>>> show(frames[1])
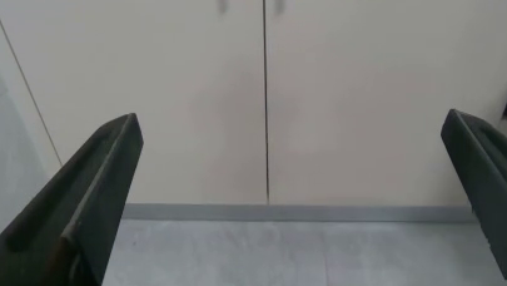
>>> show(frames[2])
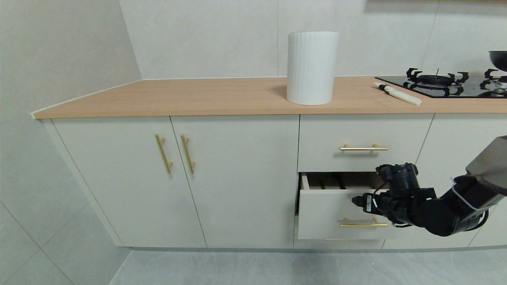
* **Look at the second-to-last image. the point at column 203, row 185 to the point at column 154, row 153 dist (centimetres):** 12
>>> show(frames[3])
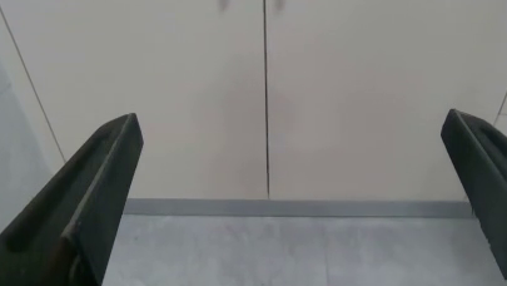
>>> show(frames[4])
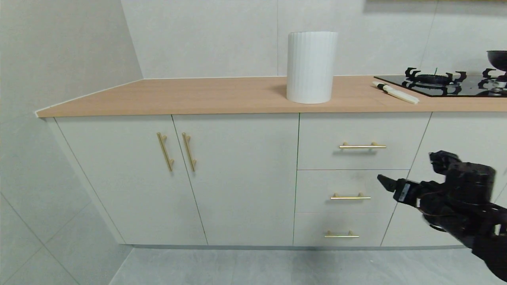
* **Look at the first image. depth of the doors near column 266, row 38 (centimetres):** 64
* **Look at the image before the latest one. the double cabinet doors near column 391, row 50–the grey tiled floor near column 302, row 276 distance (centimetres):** 50
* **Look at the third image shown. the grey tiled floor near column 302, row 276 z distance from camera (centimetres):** 87
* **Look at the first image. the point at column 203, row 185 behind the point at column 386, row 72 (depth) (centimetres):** 19
